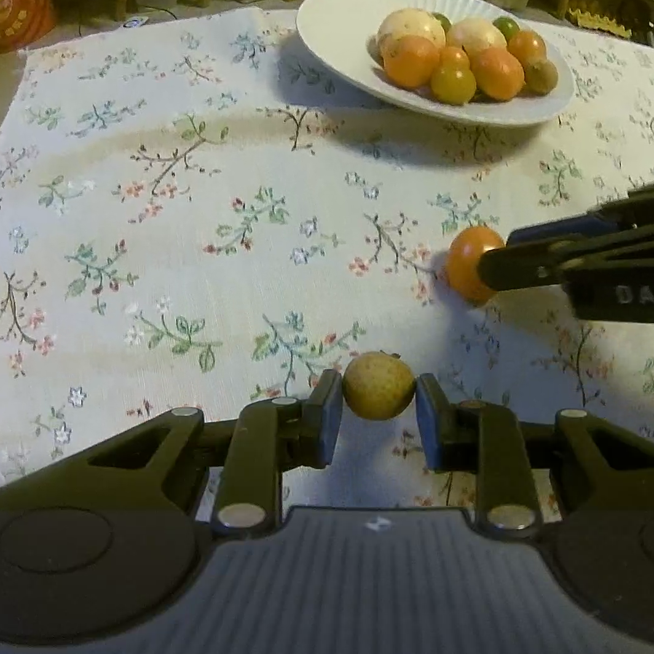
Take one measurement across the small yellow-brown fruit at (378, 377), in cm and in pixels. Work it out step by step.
Actual span ~ 2.4 cm
Edge pixels: (378, 351), (378, 420)
Span in pixels = 420 - 351 = 69 px
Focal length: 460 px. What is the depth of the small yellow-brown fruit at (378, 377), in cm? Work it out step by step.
Depth = focal length * actual span / span in pixels = 460 * 2.4 / 69 = 16.0 cm
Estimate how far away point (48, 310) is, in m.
0.18
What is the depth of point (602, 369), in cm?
21.7
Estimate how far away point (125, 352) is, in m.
0.18
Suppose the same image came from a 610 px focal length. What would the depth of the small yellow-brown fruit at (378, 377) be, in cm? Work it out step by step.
Depth = focal length * actual span / span in pixels = 610 * 2.4 / 69 = 21.2 cm
